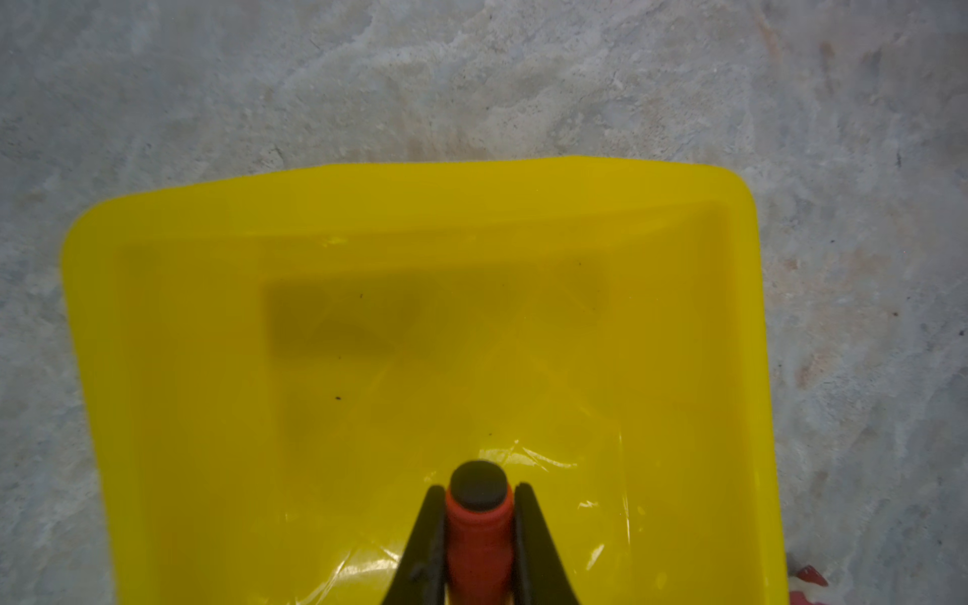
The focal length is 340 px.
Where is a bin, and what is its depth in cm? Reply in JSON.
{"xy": [419, 180], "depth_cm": 8.8}
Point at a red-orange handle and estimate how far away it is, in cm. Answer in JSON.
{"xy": [478, 545], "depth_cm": 6.9}
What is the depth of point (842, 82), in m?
0.207
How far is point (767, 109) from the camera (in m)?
0.197
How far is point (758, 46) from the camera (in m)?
0.196
